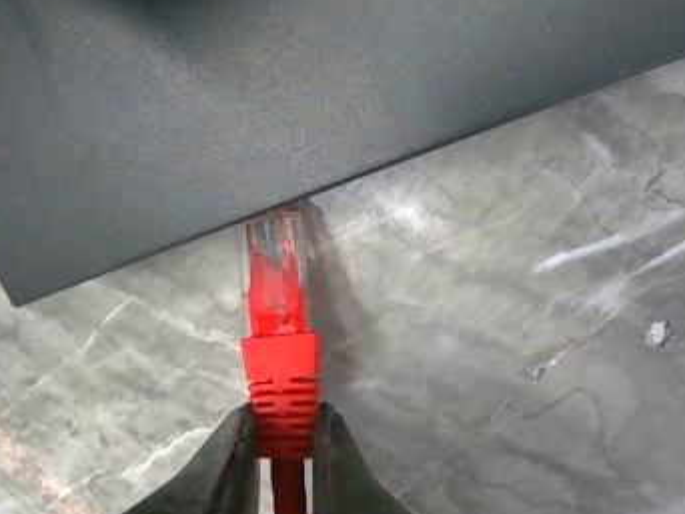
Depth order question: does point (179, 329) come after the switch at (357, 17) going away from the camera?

yes

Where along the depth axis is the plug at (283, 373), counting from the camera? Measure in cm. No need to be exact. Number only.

13

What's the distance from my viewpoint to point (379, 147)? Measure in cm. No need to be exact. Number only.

11

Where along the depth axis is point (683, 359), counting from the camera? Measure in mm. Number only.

133

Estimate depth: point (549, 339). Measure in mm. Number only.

138

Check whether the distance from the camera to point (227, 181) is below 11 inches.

yes

